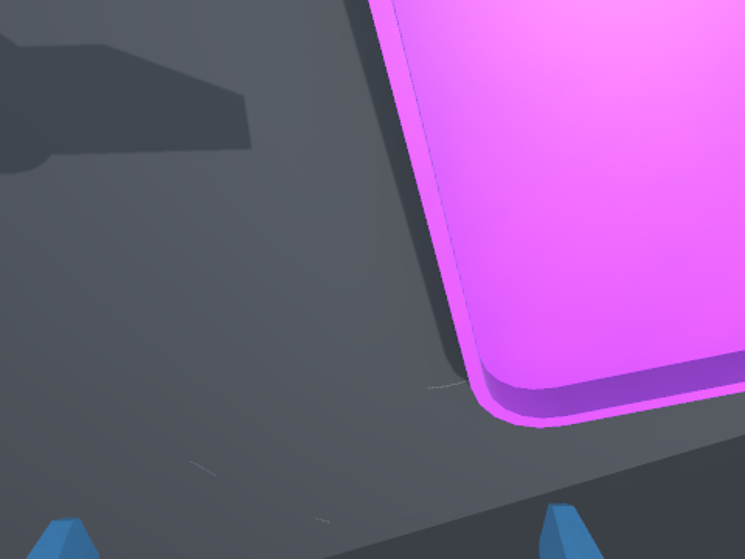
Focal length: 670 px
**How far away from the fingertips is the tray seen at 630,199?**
about 16.0 cm

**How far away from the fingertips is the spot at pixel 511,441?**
about 20.9 cm

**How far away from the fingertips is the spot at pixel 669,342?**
about 19.7 cm

